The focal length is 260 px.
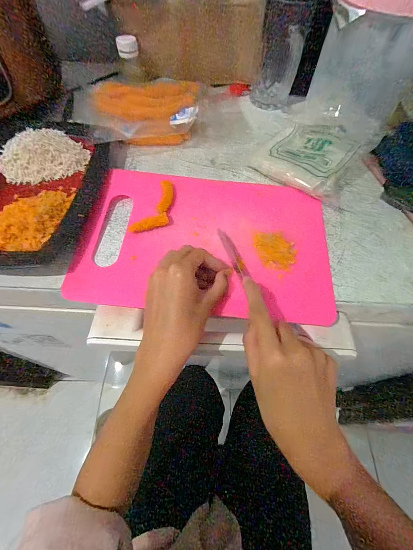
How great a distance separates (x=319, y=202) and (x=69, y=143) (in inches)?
13.94

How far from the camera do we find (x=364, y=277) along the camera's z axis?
29.3cm

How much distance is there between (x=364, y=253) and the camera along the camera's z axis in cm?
31.0

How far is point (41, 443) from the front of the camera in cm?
100.5

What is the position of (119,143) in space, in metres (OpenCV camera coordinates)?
(-0.125, -0.190, 0.371)

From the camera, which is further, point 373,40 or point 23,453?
point 23,453

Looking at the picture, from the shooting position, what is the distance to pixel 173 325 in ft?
0.736

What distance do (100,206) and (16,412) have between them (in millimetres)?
1113

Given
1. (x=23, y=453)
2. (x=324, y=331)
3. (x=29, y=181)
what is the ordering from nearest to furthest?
(x=324, y=331), (x=29, y=181), (x=23, y=453)

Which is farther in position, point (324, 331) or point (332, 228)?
point (332, 228)

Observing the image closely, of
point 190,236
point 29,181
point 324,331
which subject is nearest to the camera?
point 324,331

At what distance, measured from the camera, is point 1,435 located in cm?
97.1

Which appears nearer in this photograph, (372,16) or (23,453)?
(372,16)

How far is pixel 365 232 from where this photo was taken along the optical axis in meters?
0.327

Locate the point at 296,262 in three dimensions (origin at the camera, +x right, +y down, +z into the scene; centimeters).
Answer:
(10.2, -1.5, 29.5)

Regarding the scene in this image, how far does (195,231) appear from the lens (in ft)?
1.045

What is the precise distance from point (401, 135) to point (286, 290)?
0.966 ft

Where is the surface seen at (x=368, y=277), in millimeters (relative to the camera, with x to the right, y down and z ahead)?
(183, 2, 293)

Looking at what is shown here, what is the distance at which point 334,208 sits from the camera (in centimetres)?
33.8

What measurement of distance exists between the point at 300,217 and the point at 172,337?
22.1 cm

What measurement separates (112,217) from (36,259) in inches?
3.84

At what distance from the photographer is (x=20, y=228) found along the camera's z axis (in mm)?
278

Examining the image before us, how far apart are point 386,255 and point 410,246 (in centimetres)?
3.7
